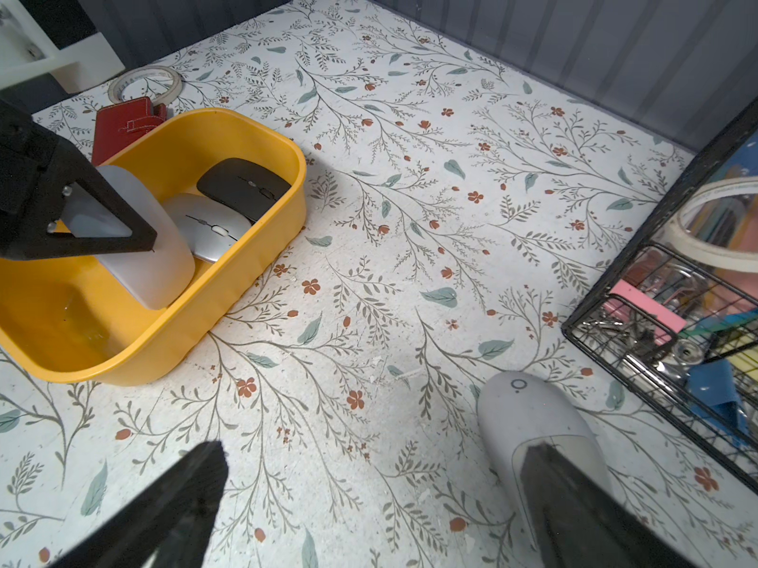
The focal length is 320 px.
(1) The flowery table cover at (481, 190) is the target. How far do I shift sideways and vertically to align?
A) right 11 centimeters and up 1 centimeter
B) left 11 centimeters and up 1 centimeter
Solution: A
(2) Estimate the straight-line distance from the gripper tips to the white scroll-wheel mouse at (528, 415).
A) 31 centimeters
B) 8 centimeters
C) 4 centimeters
D) 16 centimeters
Solution: D
(3) Along the gripper's axis, how far is the flowery table cover ahead of the jaws?
A) 60 centimeters
B) 30 centimeters
Solution: B
